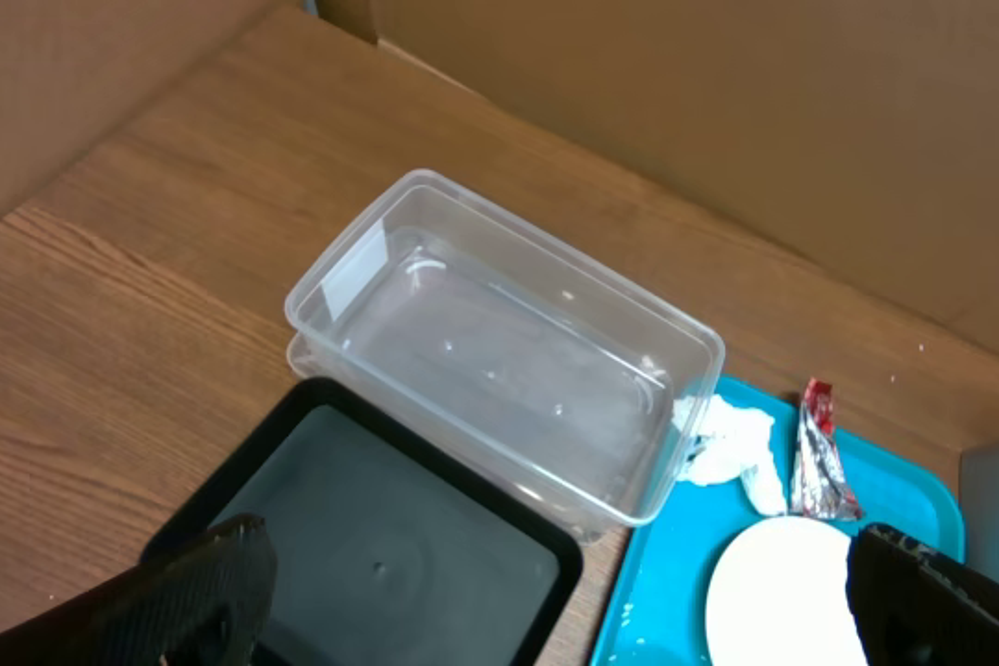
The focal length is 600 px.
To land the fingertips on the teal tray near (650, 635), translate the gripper 0.07 metres right, 0.36 metres down and 0.26 metres forward.
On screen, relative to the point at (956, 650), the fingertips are higher.
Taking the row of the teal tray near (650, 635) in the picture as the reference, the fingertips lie above it.
